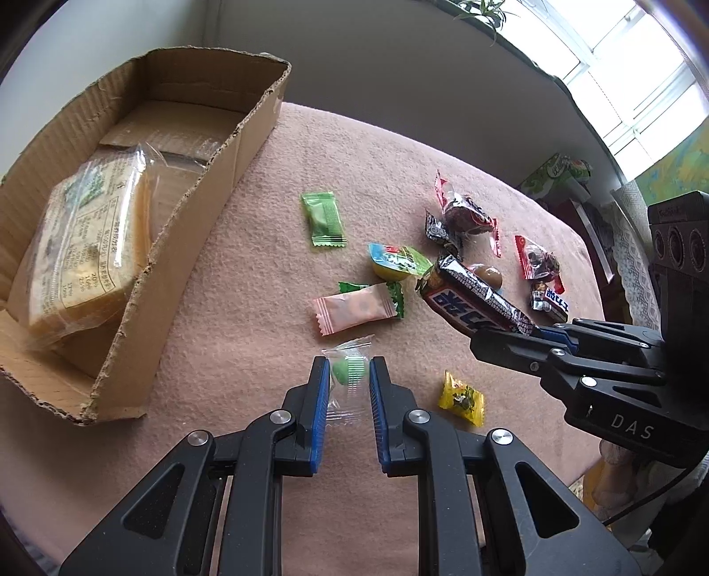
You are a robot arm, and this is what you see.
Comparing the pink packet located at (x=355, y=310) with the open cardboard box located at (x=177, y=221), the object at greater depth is the pink packet.
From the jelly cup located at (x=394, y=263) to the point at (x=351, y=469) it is 126mm.
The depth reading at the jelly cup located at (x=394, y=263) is 166mm.
